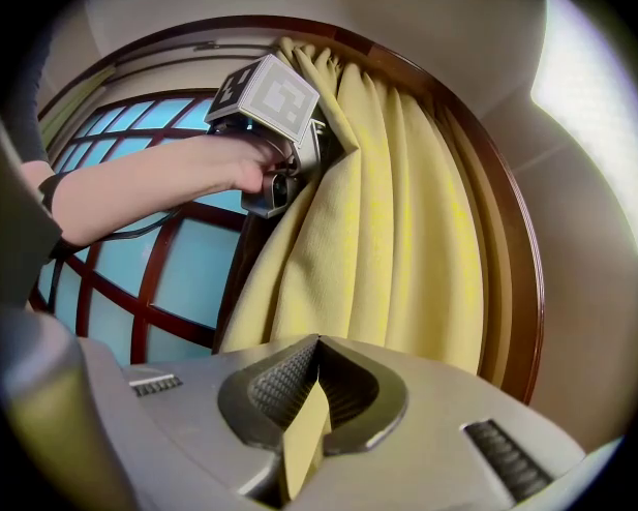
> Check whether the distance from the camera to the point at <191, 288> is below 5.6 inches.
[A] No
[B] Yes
[A]
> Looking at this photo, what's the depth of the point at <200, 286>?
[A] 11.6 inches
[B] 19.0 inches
[A]
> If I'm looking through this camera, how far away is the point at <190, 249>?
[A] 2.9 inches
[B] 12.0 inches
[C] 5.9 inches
[B]
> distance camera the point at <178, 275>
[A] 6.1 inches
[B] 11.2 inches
[B]
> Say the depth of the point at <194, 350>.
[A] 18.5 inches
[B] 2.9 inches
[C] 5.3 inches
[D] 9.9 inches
[D]
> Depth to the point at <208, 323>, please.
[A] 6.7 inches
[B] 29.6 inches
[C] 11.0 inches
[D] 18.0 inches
[C]
